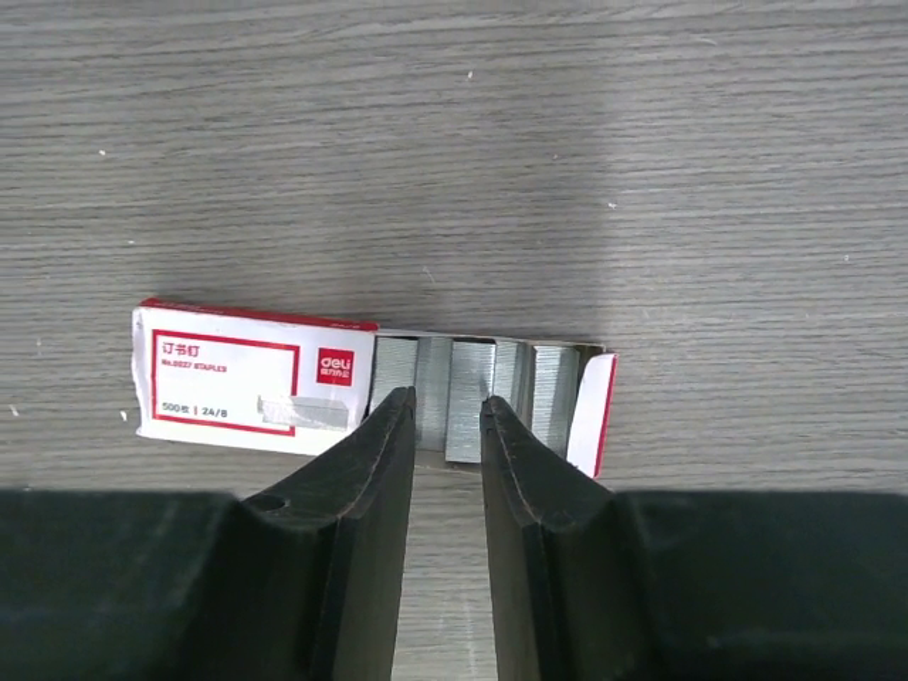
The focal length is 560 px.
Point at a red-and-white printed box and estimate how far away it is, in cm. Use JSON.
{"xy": [229, 376], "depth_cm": 15.6}
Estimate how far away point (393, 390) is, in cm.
14.8
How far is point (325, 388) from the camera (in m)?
0.15
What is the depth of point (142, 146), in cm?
15.7
